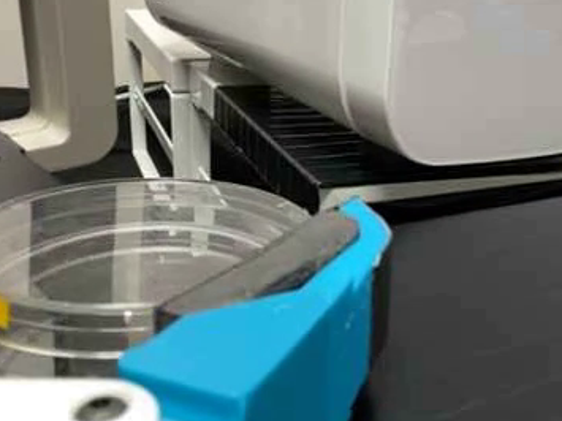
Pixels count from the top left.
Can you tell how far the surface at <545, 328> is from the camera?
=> 197mm
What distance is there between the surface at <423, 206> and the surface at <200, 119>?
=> 252mm
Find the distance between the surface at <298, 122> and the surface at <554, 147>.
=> 135mm
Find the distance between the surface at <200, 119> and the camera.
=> 530mm
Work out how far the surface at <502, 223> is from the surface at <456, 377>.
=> 99mm
